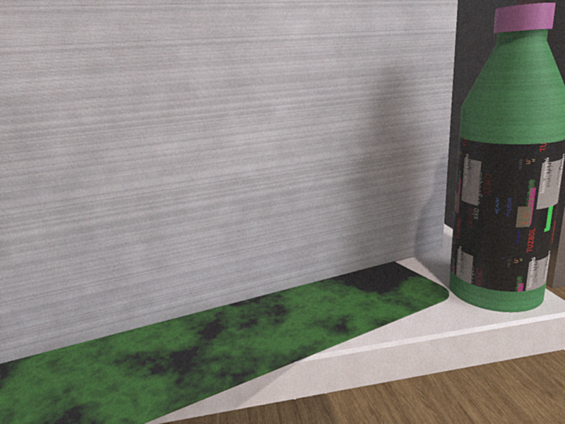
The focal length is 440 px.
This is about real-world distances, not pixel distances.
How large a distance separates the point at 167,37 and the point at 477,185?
202mm

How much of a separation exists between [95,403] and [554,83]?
299mm

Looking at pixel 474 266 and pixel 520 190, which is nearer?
pixel 520 190

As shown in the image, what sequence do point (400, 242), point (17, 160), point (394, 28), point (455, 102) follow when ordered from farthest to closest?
point (455, 102), point (400, 242), point (394, 28), point (17, 160)

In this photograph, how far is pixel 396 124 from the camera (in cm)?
32.3

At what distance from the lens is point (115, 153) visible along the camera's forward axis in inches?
9.98

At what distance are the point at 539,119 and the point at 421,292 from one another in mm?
134

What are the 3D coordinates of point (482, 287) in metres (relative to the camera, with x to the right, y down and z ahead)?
(0.128, 0.048, 0.283)

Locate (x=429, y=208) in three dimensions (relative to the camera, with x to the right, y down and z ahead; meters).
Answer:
(0.119, -0.003, 0.357)

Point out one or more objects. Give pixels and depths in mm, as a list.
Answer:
- bottle (510, 167): 253 mm

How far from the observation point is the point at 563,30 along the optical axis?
60.46 inches

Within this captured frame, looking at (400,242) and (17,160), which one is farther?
(400,242)

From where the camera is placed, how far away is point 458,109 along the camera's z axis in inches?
67.95

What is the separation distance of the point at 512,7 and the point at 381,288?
0.630 feet

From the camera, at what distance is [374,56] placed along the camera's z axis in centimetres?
30.0

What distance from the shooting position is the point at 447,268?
13.52 inches

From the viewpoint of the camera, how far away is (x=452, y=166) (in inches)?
70.82

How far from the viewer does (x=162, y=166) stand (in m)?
0.266
